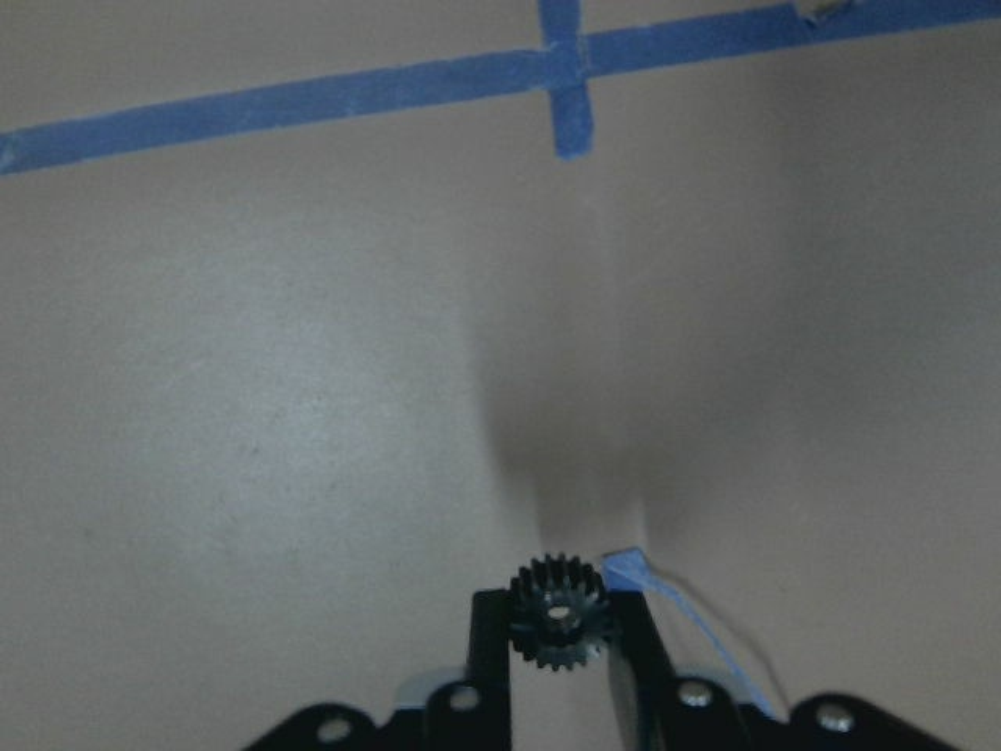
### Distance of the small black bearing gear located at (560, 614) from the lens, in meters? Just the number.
0.154

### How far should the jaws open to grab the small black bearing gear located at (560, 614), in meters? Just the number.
0.020

